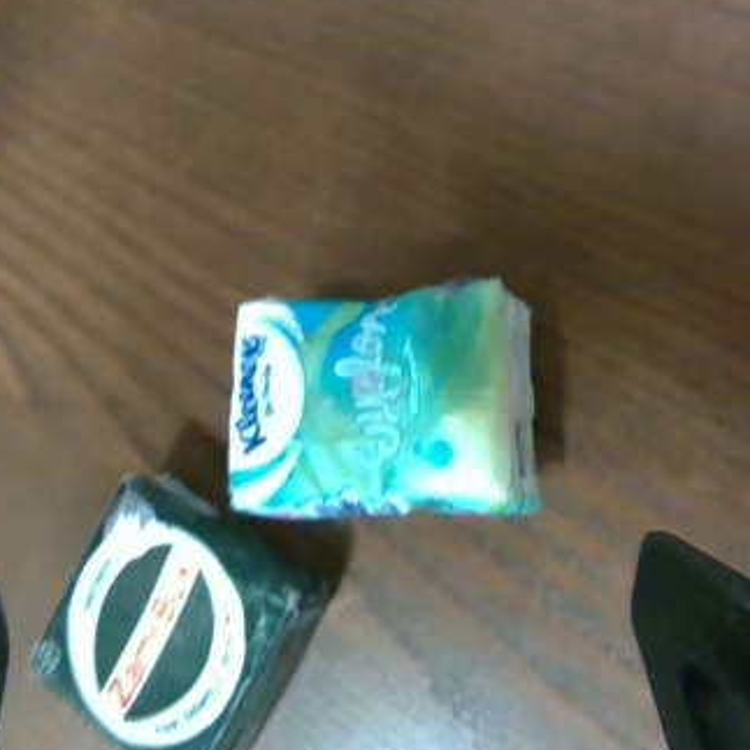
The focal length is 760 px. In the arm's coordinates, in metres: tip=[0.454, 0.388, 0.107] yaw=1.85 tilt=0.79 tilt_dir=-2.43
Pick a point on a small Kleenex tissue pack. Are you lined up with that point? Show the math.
Small Kleenex tissue pack: pixel (384, 407)
Going straight down, the gripper lands at: (466, 589)
Offset right in the picture ≈ -0.010 m
Offset up in the picture ≈ 0.041 m
Picture right, in the arm's axes = (cos(yaw), sin(yaw)) = (cos(1.85), sin(1.85)) = (-0.276, 0.961)
Picture up, in the arm's axes = (-sin(yaw), cos(yaw)) = (-0.961, -0.276)
Move = offset right × picture right + offset up × picture up = -0.010 × (-0.276, 0.961) + 0.041 × (-0.961, -0.276) = (-0.037, -0.021) m
Target = tip + move = (0.454, 0.388) + (-0.037, -0.021) = (0.417, 0.367) m
Length of the move = √((-0.037)² + (-0.021)²) = 0.043 m
Lined up (within 0.02 m)? 0.043 ≥ 0.02, so no
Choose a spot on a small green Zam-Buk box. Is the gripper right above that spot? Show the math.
Small green Zam-Buk box: pixel (189, 614)
Going straight down, the gripper lands at: (466, 589)
Offset right in the picture ≈ -0.067 m
Offset up in the picture ≈ -0.007 m
Picture right, in the arm's axes = (cos(yaw), sin(yaw)) = (cos(1.85), sin(1.85)) = (-0.276, 0.961)
Picture up, in the arm's axes = (-sin(yaw), cos(yaw)) = (-0.961, -0.276)
Move = offset right × picture right + offset up × picture up = -0.067 × (-0.276, 0.961) + (-0.007) × (-0.961, -0.276) = (0.025, -0.062) m
Target = tip + move = (0.454, 0.388) + (0.025, -0.062) = (0.479, 0.326) m
Length of the move = √(0.025² + (-0.062)²) = 0.067 m
Lined up (within 0.02 m)? 0.067 ≥ 0.02, so no
